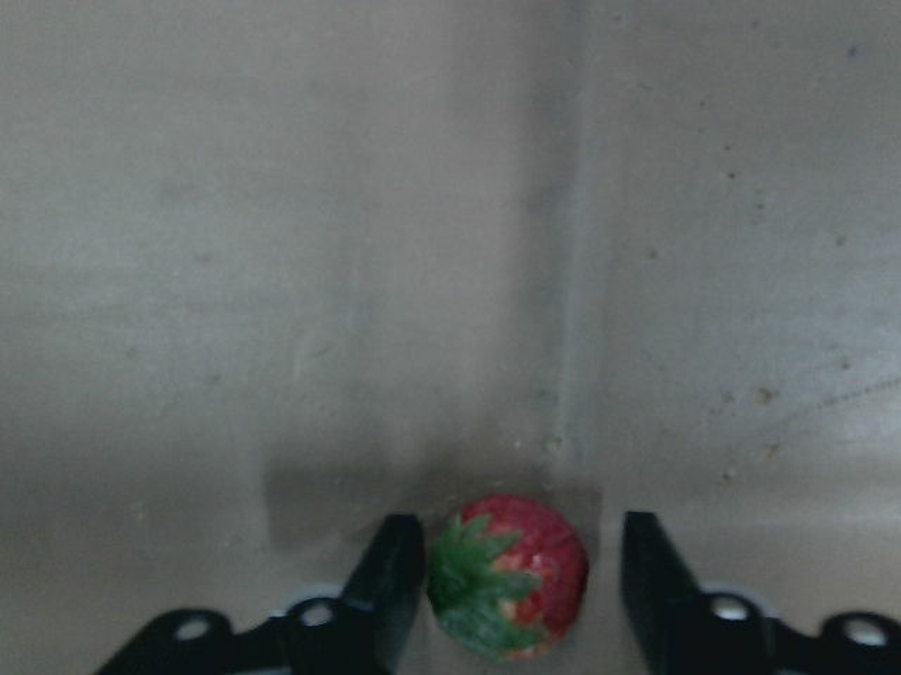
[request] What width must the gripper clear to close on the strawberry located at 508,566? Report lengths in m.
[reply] Best guess: 0.032 m.
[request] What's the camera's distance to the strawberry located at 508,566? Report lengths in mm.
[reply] About 133 mm.
